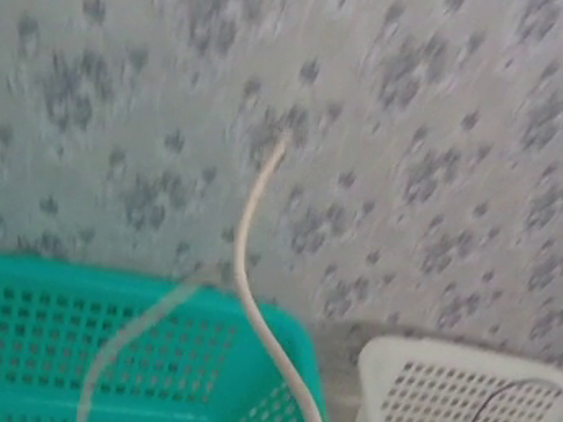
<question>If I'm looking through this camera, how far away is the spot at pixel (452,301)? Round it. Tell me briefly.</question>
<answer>Looks like 55 centimeters.</answer>
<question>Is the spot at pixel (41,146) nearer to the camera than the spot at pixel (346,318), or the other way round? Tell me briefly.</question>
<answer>That would be the spot at pixel (41,146).</answer>
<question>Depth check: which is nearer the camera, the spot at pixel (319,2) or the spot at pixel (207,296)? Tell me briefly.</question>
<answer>The spot at pixel (319,2), by the look of it.</answer>
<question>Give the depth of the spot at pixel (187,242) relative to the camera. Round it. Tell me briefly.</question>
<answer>Estimated at 44 centimeters.</answer>
